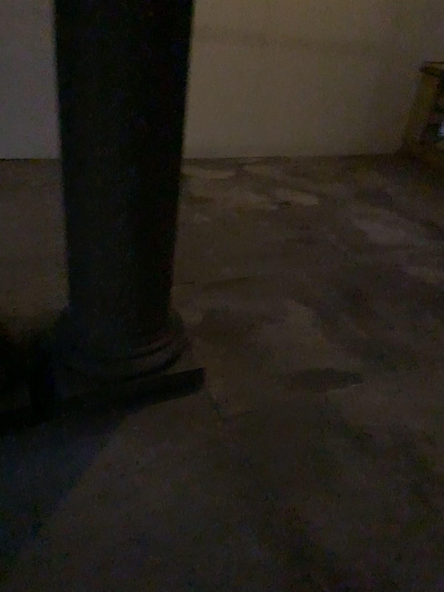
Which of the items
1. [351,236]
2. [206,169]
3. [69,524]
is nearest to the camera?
[69,524]

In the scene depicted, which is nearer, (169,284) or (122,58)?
(122,58)

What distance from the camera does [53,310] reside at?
241cm

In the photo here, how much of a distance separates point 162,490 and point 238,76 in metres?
3.90

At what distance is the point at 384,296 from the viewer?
293 centimetres

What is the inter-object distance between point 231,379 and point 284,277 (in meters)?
1.03

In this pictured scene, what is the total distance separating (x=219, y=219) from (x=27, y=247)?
4.42 feet

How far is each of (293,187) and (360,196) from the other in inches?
24.1

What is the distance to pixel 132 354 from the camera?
191 centimetres

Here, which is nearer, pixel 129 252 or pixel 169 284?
pixel 129 252

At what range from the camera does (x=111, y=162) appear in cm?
154

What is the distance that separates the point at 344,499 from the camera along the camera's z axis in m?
1.69

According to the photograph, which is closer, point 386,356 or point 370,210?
point 386,356

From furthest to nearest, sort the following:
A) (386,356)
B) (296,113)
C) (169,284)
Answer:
(296,113) → (386,356) → (169,284)

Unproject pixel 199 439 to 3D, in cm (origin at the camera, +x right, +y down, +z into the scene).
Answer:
(-8, 57, 185)

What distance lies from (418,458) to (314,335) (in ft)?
2.62

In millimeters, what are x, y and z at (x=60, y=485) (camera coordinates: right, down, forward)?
(-530, 645, 1612)

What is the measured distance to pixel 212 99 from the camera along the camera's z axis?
14.8 feet

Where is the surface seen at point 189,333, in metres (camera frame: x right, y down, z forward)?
(-0.15, 0.21, 2.39)

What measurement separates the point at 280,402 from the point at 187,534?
71 cm

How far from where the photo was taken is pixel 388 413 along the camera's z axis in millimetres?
2088

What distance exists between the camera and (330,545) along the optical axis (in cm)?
154

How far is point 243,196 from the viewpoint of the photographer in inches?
159
